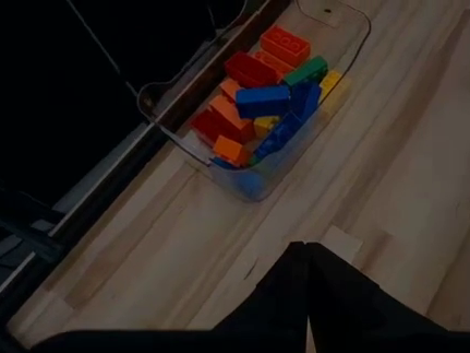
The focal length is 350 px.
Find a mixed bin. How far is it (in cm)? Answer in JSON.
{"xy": [265, 104], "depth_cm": 43.7}
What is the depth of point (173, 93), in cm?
48.7
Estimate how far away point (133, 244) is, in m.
0.44
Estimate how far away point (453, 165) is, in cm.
45.5
